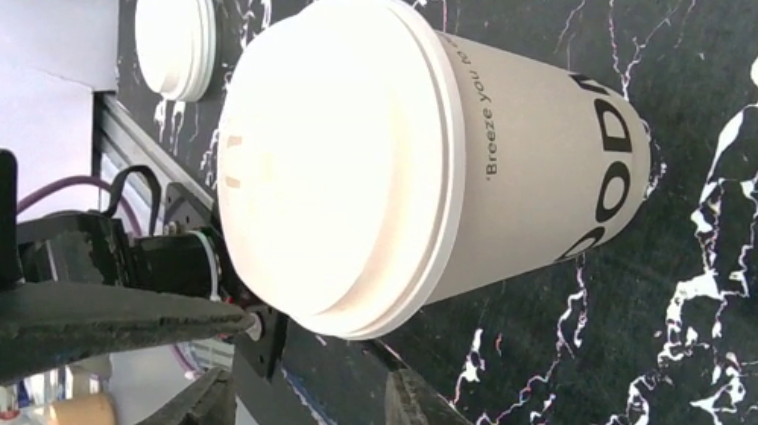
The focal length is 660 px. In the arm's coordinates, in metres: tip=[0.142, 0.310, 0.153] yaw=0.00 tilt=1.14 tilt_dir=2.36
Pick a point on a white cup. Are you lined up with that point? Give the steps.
White cup: at (435, 164)
Spot straight below the gripper: (651, 314)
Gap right in the picture ~ 0.012 m (measured parallel to the ground, though from here the point appears left of the landing spot)
Gap up in the picture ~ 0.048 m
Picture right, in the arm's axes = (cos(yaw), sin(yaw)) = (cos(0.00), sin(0.00)) = (1.000, 0.000)
Picture up, in the arm's axes = (-sin(yaw), cos(yaw)) = (0.000, 1.000)
Move = gap right * picture right + gap up * picture up = 0.012 * (1.000, 0.000) + 0.048 * (0.000, 1.000) = (0.012, 0.048) m
New position = tip + move = (0.142, 0.310) + (0.012, 0.048) = (0.154, 0.358) m
Length of the move = sqrt(0.012**2 + 0.048**2) = 0.049 m
Lined up (within 0.02 m)? 0.049 >= 0.02, so no
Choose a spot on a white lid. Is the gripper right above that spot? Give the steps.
White lid: at (341, 129)
Spot straight below the gripper: (651, 314)
Gap right in the picture ~ -0.012 m
Gap up in the picture ~ 0.057 m
Picture right, in the arm's axes = (cos(yaw), sin(yaw)) = (cos(0.00), sin(0.00)) = (1.000, 0.000)
Picture up, in the arm's axes = (-sin(yaw), cos(yaw)) = (0.000, 1.000)
Move = gap right * picture right + gap up * picture up = -0.012 * (1.000, 0.000) + 0.057 * (0.000, 1.000) = (-0.012, 0.057) m
New position = tip + move = (0.142, 0.310) + (-0.012, 0.057) = (0.130, 0.367) m
Length of the move = sqrt((-0.012)**2 + 0.057**2) = 0.058 m
Lined up (within 0.02 m)? 0.058 >= 0.02, so no
